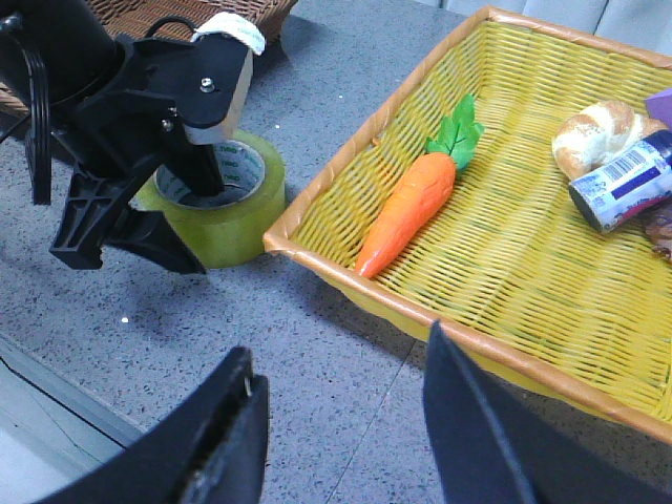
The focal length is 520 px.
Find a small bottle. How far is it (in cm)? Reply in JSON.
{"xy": [625, 179], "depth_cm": 38.3}
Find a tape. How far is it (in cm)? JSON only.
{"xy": [242, 215], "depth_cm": 35.9}
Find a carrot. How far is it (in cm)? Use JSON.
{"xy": [410, 211], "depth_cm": 37.8}
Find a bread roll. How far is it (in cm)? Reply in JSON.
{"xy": [599, 132], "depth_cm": 43.1}
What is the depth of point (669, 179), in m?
0.374
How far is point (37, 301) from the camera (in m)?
0.360
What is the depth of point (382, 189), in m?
0.405
